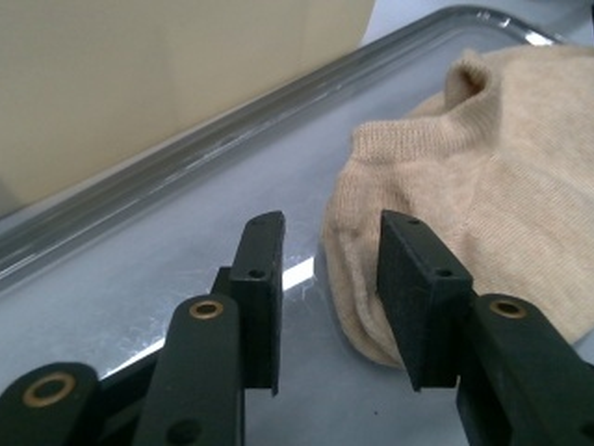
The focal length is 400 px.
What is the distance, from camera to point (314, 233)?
0.446ft

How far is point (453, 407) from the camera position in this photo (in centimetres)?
10.5

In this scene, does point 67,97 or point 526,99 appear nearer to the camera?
point 67,97

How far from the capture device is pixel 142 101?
127mm

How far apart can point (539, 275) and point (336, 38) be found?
0.125 m

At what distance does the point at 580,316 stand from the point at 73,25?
0.463 ft

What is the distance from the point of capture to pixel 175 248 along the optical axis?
0.423 ft

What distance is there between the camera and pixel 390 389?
0.111 m

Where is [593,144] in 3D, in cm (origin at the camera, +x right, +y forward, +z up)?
(9.5, 13.0, 2.5)

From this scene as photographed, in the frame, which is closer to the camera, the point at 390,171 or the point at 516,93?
the point at 390,171

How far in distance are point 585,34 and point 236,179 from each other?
20.8 centimetres

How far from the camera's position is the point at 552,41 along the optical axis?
0.675 ft

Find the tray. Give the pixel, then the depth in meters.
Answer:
[129,251], 0.127 meters

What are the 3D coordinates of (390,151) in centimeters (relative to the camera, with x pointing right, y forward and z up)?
(2.5, 10.8, 1.9)

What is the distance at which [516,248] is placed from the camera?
100mm

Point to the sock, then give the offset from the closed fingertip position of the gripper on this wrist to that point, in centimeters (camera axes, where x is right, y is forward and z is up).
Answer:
[528,186], offset (5.5, -0.5, 1.7)

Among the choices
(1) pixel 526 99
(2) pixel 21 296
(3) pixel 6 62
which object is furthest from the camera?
(1) pixel 526 99

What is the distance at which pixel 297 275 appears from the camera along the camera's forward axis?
0.124m

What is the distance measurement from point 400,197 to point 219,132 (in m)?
0.078
